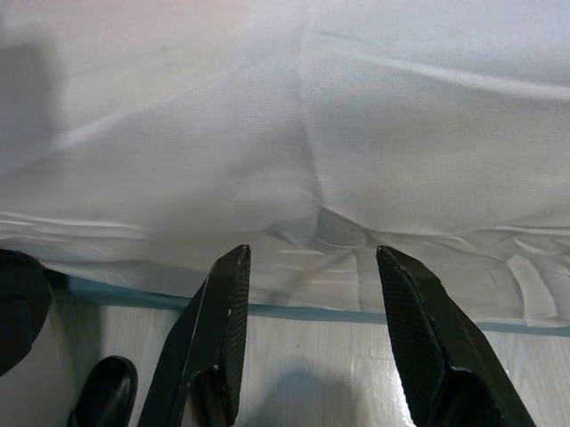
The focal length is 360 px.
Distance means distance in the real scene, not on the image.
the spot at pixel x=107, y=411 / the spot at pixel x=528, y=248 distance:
56.8 centimetres
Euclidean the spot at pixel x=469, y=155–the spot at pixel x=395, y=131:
2.2 centimetres
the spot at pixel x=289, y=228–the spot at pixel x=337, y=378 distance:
43.7 centimetres
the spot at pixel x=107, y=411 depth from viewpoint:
50.7 centimetres
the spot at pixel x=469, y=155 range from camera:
10.0 centimetres
